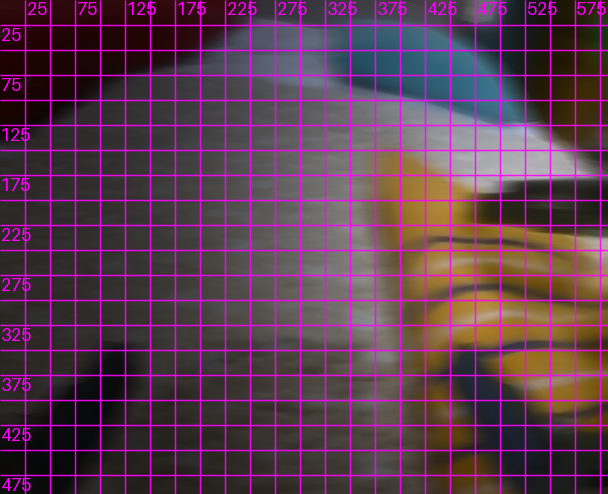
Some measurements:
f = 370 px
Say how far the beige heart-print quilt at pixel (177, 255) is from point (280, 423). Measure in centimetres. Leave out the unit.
14.0
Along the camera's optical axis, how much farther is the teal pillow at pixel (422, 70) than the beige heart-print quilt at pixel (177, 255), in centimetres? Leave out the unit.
38.5
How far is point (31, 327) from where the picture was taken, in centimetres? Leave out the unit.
17.6
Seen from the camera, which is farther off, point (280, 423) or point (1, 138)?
point (1, 138)
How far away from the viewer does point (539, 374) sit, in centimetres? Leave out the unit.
14.8
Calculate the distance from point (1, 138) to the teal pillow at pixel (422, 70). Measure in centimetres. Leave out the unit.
71.0
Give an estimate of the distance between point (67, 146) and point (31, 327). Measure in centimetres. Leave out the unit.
22.3
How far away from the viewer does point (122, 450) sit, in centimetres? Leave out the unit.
14.3
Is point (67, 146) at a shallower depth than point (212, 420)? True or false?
False.
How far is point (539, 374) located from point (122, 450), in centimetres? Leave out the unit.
20.8
